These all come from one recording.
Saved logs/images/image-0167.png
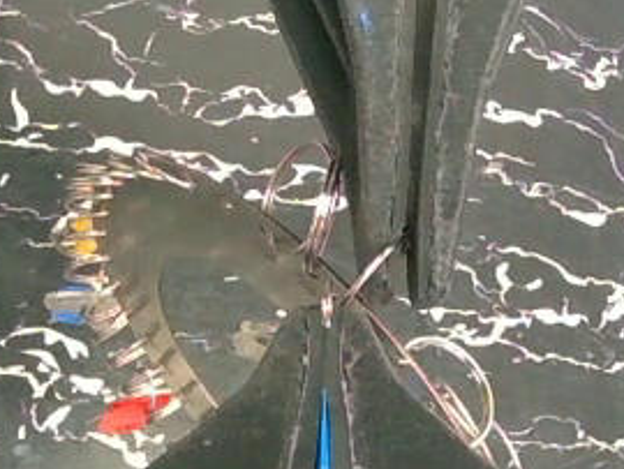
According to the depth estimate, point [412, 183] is 152 mm from the camera.
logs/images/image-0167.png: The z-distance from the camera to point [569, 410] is 508 mm.
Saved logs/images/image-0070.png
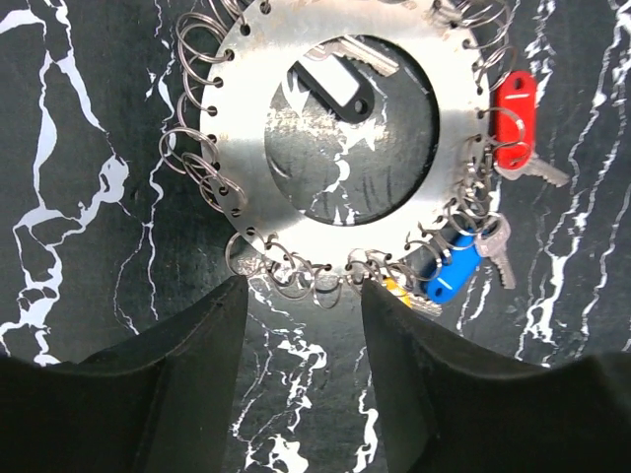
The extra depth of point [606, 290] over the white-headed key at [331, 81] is 87 mm.
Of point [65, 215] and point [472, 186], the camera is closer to point [65, 215].
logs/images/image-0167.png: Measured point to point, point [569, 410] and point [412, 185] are 393 mm apart.
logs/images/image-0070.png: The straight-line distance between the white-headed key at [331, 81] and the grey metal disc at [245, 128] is 43 mm.
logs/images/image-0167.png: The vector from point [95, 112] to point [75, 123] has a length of 13 mm.
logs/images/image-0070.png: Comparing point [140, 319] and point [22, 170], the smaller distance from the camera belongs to point [22, 170].
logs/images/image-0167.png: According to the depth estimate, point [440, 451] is 86 mm from the camera.
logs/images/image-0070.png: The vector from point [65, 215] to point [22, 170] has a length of 23 mm.
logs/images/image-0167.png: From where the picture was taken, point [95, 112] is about 477 mm away.
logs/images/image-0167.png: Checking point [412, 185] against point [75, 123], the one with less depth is point [412, 185].
